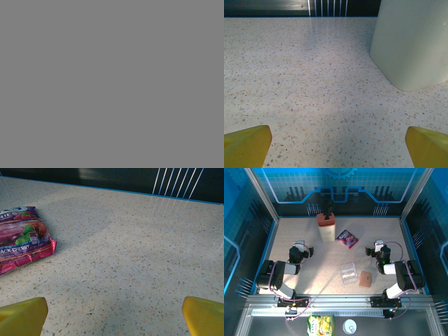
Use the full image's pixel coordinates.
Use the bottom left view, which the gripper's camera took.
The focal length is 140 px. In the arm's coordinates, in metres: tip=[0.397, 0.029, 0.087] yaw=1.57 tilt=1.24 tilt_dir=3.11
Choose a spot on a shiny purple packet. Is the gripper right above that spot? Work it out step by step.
Shiny purple packet: pixel (20, 238)
Spot straight below the gripper: (109, 334)
Error right in the picture ≈ -0.126 m
Error up in the picture ≈ 0.107 m
Picture right, in the arm's axes = (cos(yaw), sin(yaw)) = (cos(1.57), sin(1.57)) = (0.001, 1.000)
Picture up, in the arm's axes = (-sin(yaw), cos(yaw)) = (-1.000, 0.001)
Move = error right × picture right + error up × picture up = -0.126 × (0.001, 1.000) + 0.107 × (-1.000, 0.001) = (-0.107, -0.126) m
Target = tip + move = (0.397, 0.029) + (-0.107, -0.126) = (0.290, -0.097) m
Distance to move = √((-0.107)² + (-0.126)²) = 0.165 m
Lined up (within 0.02 m)? 0.165 ≥ 0.02, so no
